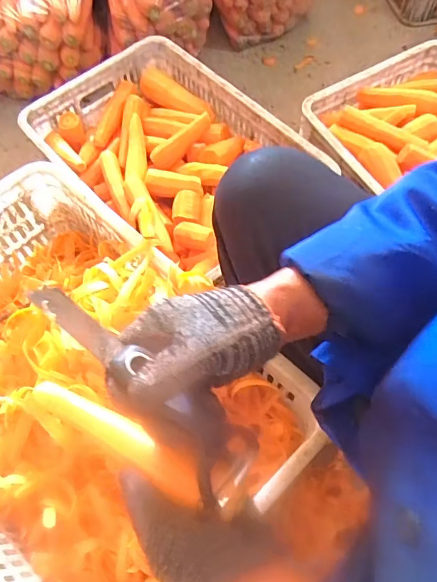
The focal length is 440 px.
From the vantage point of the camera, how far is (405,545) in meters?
0.25

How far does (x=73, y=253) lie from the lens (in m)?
0.80

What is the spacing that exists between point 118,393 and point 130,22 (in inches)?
46.15

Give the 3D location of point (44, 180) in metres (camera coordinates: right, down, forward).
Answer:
(-0.288, -0.182, 0.722)

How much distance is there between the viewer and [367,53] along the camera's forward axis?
137.3 centimetres

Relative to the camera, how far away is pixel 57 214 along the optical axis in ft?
2.60

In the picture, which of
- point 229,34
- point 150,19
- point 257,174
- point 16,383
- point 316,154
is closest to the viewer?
point 257,174

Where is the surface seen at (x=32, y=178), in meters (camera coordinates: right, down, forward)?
(-0.304, -0.182, 0.711)

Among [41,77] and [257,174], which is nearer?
[257,174]

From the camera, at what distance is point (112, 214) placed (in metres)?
0.68

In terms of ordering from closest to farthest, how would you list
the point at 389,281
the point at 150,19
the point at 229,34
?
the point at 389,281, the point at 150,19, the point at 229,34

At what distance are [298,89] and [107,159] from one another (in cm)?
67.9

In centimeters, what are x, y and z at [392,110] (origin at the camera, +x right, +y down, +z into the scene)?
(31.0, -32.0, 82.2)

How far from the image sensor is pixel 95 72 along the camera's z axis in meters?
0.90

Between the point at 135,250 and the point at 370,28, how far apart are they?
1.20m

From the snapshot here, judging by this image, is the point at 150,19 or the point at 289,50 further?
the point at 289,50

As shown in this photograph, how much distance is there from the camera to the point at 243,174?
0.47 meters

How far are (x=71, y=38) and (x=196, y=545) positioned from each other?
1.27 meters

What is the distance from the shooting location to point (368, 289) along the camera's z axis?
12.81 inches

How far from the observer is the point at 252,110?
82.8 cm

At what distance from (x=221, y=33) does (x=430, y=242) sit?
1.22m

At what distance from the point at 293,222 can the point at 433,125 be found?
0.51 m

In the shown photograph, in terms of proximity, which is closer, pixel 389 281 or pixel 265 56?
pixel 389 281
